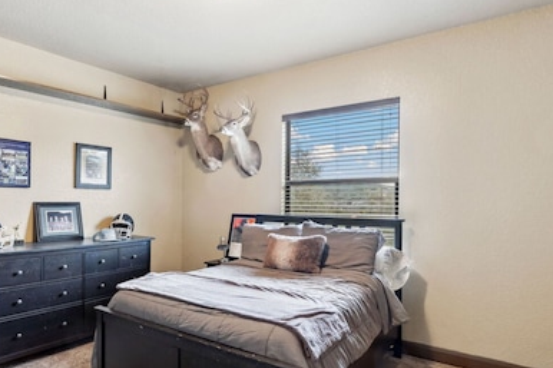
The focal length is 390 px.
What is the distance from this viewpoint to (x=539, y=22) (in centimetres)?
305

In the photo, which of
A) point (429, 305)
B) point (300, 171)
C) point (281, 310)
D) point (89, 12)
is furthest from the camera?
point (300, 171)

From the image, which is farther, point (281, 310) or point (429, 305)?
point (429, 305)

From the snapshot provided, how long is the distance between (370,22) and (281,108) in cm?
131

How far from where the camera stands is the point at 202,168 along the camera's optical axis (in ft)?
15.4

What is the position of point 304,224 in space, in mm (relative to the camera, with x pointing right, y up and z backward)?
(228, -363, -3531)

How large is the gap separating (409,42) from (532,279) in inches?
82.3

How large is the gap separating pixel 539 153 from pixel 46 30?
12.8ft

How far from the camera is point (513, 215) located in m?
3.07

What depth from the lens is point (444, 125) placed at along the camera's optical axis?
3.36 metres

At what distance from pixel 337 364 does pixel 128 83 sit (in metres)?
3.64

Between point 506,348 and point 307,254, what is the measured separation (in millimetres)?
1594

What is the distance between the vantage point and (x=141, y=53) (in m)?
3.59

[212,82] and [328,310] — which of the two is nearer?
[328,310]

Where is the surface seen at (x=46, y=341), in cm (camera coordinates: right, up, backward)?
(-185, -126, -289)

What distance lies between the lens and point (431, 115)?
3409mm

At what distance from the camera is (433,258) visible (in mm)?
3343

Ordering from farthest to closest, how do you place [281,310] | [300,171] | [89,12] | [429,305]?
1. [300,171]
2. [429,305]
3. [89,12]
4. [281,310]

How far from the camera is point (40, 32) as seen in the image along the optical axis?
3072 millimetres

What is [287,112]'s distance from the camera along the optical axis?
13.6ft

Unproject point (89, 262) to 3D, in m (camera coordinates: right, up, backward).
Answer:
(-1.65, -0.69, -3.23)

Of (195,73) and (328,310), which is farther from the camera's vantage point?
(195,73)

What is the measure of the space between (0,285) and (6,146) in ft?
4.00
